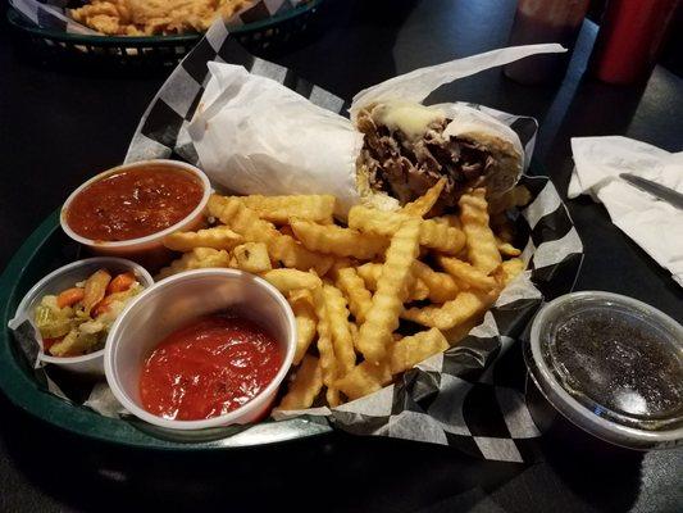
The 3D distance between the pile of french fries at pixel (363, 280) and the sandwich roll at pixel (433, 153) comes to 0.07 m.
As far as I can tell, the sandwich roll at pixel (433, 153) is 0.33 m from the camera.
Looking through the camera, the pile of french fries at pixel (363, 280) is about 0.30 m away.
Measured from the camera, the farther of the spot at pixel (223, 108) and the small cup of ketchup at pixel (201, 349) is the spot at pixel (223, 108).
Measured from the camera, the farther of the spot at pixel (629, 221) and the spot at pixel (300, 378) is the spot at pixel (629, 221).
The distance separating the small cup of ketchup at pixel (201, 349) and the spot at pixel (300, 378) is roughly 0.04 m.
